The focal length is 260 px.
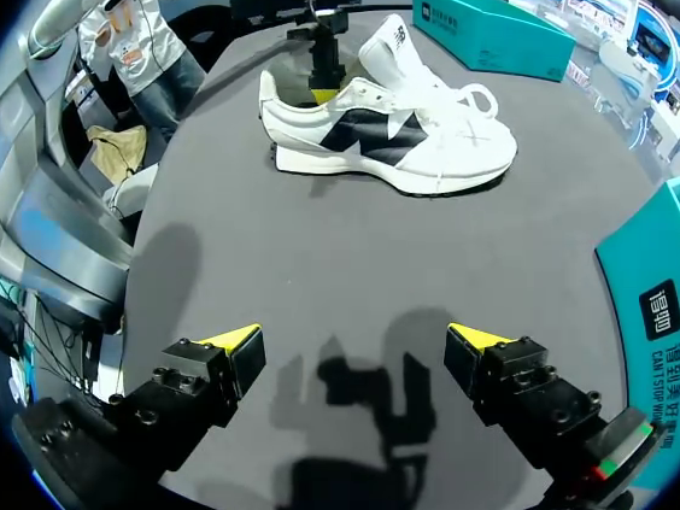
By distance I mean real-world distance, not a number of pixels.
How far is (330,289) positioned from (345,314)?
0.086 feet

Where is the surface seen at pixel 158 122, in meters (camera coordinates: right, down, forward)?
(-0.886, -0.609, 0.871)

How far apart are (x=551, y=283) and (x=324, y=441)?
0.262 metres

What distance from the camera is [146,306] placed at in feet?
0.819

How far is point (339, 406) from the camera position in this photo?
0.187m

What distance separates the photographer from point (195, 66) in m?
0.841

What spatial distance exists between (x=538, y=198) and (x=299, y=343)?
30.9cm

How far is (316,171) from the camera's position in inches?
10.93

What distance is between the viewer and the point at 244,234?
0.269 m

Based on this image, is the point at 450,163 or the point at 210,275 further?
the point at 210,275

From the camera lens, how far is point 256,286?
0.242 m

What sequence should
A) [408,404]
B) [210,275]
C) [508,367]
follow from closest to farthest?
[508,367]
[408,404]
[210,275]

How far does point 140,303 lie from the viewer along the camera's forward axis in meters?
0.253

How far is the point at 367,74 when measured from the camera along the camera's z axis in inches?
7.35

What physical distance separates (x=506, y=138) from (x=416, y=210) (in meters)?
0.139

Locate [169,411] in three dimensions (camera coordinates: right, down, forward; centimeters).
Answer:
(-4.5, 4.2, 4.7)

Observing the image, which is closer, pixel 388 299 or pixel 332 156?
pixel 388 299

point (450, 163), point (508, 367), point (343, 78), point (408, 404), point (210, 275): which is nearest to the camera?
point (508, 367)

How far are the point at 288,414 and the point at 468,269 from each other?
0.208m

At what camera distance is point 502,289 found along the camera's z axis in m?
0.203

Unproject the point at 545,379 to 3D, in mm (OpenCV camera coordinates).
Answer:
(64, 42, 55)

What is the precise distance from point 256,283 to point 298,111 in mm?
174

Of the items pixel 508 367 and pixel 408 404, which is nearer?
pixel 508 367
